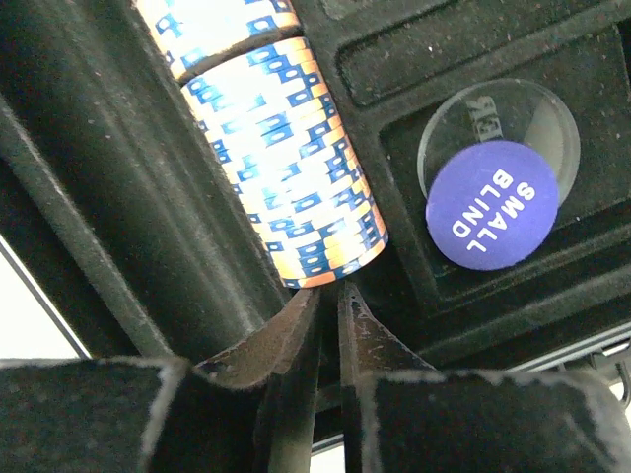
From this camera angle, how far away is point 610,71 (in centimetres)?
14.3

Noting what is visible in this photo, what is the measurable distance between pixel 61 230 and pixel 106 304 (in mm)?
28

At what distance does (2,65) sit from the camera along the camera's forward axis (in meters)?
0.132

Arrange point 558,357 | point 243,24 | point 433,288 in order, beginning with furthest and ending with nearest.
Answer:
1. point 433,288
2. point 558,357
3. point 243,24

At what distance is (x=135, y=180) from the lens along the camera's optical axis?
6.24 inches

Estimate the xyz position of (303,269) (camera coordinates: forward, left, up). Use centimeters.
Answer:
(13.0, 0.3, -1.0)

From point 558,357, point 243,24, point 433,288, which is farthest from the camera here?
point 433,288

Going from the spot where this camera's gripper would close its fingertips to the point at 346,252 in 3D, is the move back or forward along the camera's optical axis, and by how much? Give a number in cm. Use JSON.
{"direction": "back", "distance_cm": 2.1}

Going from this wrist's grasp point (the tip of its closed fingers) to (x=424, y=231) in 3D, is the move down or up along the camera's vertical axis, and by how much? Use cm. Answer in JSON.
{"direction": "up", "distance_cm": 2.0}

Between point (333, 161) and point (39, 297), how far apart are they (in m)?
0.094

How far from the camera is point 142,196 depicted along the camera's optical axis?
160 mm

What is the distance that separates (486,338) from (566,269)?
40mm

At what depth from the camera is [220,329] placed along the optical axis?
0.171 metres

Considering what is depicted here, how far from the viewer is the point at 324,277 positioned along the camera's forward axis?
0.129 metres

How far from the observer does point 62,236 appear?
13.9 centimetres

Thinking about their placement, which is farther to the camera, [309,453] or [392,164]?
[392,164]

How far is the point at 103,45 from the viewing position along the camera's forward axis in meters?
0.146

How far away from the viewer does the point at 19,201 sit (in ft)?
0.436

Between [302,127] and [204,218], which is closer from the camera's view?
[302,127]

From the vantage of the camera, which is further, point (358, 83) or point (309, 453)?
point (358, 83)

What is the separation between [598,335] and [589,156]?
68 millimetres

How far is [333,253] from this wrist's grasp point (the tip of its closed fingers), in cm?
2.6

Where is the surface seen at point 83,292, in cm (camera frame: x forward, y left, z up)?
(14.2, 7.4, -1.8)

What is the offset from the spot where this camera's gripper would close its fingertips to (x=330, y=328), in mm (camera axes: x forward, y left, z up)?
(5, 0, -15)

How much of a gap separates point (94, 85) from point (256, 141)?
0.072 metres

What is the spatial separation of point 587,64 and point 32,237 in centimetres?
19.1

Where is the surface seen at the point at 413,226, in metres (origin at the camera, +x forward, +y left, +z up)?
(0.153, -0.036, 0.004)
